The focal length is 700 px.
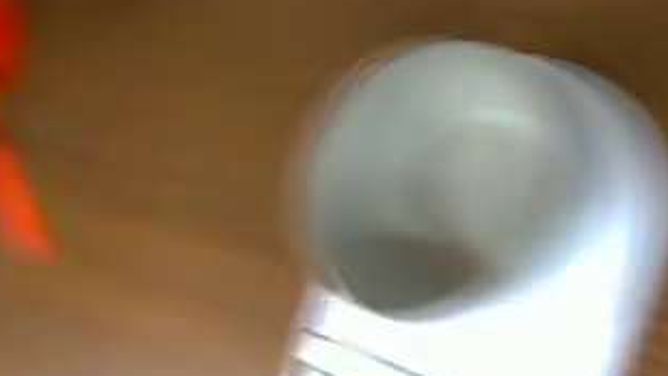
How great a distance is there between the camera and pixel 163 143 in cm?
54.3

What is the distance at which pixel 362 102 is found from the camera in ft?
1.062

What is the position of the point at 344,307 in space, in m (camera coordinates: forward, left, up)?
(0.369, -0.006, -0.064)

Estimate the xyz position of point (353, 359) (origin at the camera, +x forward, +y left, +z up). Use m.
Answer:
(0.359, -0.010, -0.089)

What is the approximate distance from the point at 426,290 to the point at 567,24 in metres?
0.163

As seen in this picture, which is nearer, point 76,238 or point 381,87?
point 381,87

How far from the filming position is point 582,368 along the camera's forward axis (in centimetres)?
28.6

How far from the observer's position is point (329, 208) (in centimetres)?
32.0

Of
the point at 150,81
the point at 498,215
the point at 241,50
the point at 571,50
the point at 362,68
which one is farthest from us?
the point at 150,81

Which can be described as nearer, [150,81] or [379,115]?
[379,115]

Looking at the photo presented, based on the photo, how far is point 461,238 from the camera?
1.042 feet

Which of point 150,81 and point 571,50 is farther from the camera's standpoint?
point 150,81

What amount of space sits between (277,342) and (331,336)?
59 millimetres

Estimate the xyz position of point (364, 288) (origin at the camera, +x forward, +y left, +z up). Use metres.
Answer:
(0.296, -0.013, -0.043)

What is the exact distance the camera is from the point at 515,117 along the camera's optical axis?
1.035ft

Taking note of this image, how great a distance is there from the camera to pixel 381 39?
440 mm

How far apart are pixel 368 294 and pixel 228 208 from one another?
20.8 cm

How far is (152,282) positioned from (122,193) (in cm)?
8.9

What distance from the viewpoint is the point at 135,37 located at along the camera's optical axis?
60.8cm

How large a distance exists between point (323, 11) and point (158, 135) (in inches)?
6.52

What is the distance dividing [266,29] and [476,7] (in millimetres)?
166

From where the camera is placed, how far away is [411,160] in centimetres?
34.4

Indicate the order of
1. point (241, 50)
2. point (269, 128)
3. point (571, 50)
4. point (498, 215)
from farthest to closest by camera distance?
point (241, 50)
point (269, 128)
point (571, 50)
point (498, 215)
